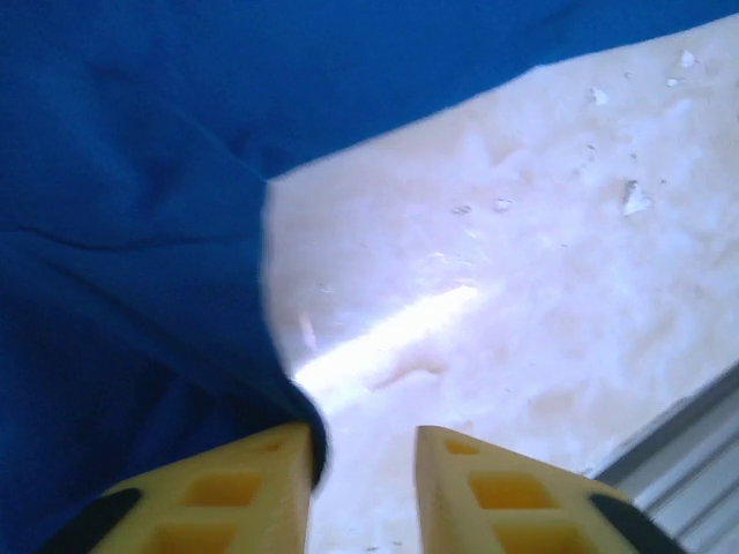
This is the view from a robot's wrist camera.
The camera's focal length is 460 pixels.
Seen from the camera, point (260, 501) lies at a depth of 0.06 m.
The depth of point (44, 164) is 0.10 m.
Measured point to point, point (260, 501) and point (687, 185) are 0.20 m apart.
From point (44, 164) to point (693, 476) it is 0.28 m.
